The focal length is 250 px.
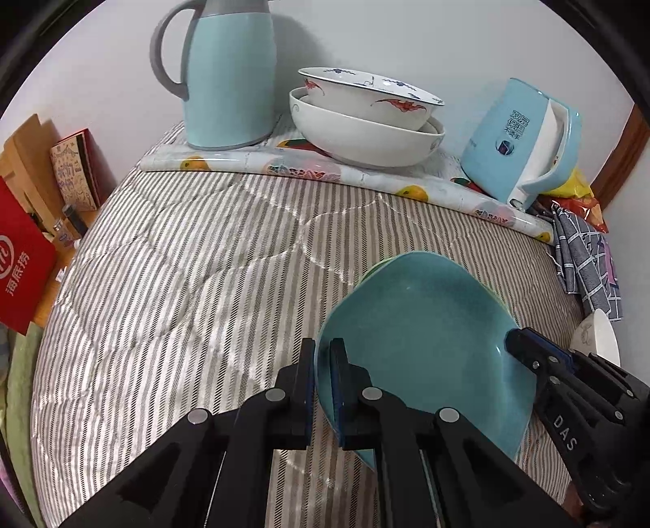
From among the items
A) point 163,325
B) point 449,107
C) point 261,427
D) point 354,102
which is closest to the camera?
point 261,427

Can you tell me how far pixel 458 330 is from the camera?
5.71 inches

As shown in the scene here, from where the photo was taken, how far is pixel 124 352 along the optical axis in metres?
0.140

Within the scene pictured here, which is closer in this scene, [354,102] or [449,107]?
[354,102]

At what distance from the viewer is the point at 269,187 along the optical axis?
240mm

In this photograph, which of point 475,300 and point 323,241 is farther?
point 323,241

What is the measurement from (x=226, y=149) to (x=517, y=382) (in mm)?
368

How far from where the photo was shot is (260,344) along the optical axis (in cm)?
16.3

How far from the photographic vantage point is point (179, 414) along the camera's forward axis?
129 millimetres

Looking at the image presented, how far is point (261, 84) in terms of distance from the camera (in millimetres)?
220

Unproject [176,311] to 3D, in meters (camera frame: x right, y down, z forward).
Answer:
(-0.108, 0.021, 0.164)

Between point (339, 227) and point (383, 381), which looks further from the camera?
point (339, 227)

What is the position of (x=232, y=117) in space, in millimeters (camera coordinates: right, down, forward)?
(-105, -194, 234)

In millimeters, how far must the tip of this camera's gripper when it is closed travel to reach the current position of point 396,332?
46

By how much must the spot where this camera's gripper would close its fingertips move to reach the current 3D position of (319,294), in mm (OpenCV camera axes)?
(-1, -26, 58)

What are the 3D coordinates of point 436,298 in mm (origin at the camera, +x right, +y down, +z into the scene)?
(75, 10, 151)

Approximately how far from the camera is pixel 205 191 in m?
0.229

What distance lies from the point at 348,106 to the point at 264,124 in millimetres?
128

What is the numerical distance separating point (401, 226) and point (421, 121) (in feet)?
0.408

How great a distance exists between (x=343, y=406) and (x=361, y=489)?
0.107 metres

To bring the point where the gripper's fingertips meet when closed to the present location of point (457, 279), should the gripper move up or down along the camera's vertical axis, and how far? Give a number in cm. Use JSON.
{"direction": "up", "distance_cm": 3.7}

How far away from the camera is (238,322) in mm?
168

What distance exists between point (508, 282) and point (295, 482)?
0.912 ft

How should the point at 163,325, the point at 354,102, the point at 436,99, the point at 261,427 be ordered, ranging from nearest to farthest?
the point at 261,427 < the point at 163,325 < the point at 354,102 < the point at 436,99

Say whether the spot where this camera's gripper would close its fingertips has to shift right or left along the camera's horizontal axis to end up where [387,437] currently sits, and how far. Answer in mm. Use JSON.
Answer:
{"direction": "right", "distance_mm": 18}

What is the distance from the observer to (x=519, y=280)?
22.9 centimetres

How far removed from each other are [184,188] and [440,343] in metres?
0.277
